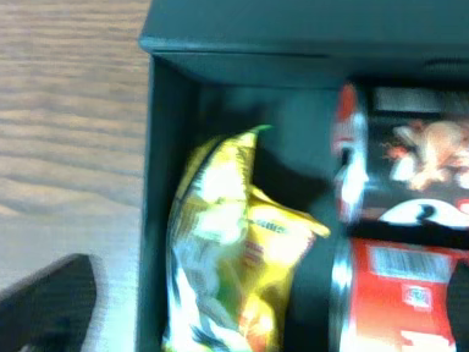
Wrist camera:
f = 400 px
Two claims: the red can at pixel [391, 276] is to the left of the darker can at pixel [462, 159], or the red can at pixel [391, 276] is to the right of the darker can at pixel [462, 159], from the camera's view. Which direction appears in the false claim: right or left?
Right
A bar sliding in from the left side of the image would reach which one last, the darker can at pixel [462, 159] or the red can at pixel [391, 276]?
The darker can
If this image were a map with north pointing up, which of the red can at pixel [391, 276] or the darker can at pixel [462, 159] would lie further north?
The darker can
